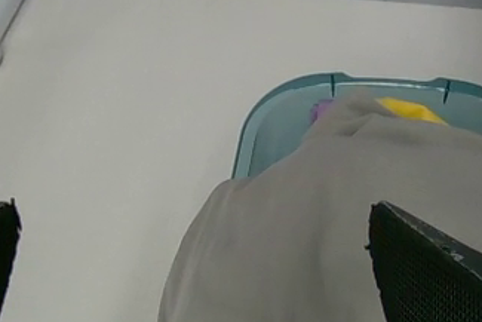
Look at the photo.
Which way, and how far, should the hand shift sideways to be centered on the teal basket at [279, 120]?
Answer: Right: 7.2cm
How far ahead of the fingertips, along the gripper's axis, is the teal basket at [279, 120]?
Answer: 26.7cm
